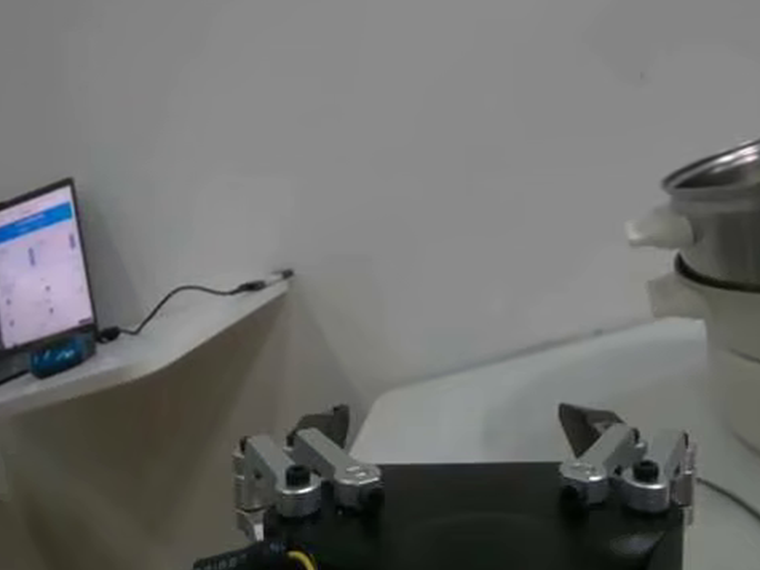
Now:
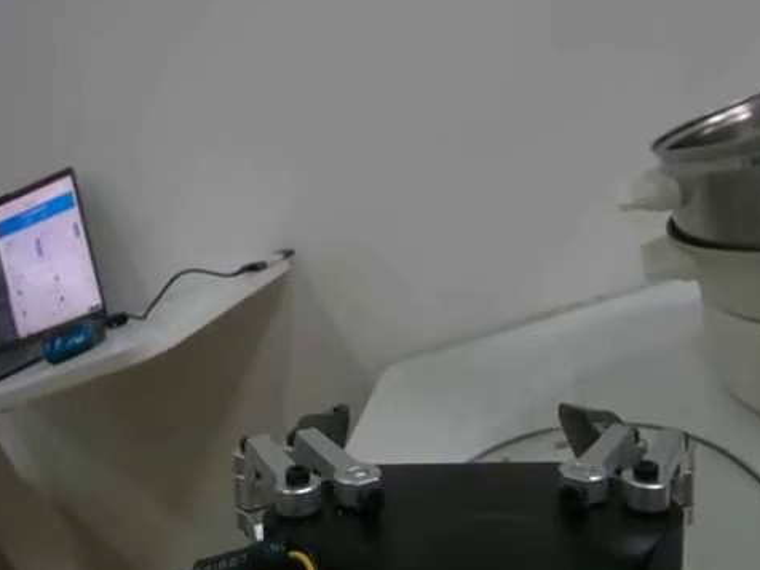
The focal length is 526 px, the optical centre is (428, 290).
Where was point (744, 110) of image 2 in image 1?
[753, 152]
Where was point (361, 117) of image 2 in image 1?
[368, 141]
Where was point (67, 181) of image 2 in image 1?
[66, 191]
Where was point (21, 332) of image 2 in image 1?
[7, 343]
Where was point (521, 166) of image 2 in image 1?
[525, 197]
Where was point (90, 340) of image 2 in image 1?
[80, 355]
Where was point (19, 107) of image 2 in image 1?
[23, 116]
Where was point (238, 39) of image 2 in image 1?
[249, 59]
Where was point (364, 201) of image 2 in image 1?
[366, 225]
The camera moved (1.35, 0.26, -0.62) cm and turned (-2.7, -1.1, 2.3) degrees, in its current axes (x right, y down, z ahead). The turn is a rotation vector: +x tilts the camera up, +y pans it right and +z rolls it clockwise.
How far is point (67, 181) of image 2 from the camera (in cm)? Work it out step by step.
In image 1: (66, 191)
Lens distortion: small
With the camera's turn undone = (66, 191) rotated by (2.7, 1.1, -2.3) degrees = (73, 181)
Disparity in x = 73 - 67 = 6 px, too small to triangulate
Estimated depth ≈ 79.1 cm
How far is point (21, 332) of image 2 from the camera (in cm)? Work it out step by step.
In image 1: (7, 343)
Lens distortion: small
With the camera's turn undone = (7, 343) rotated by (2.7, 1.1, -2.3) degrees = (27, 334)
Disparity in x = 27 - 21 = 6 px, too small to triangulate
Estimated depth ≈ 81.8 cm
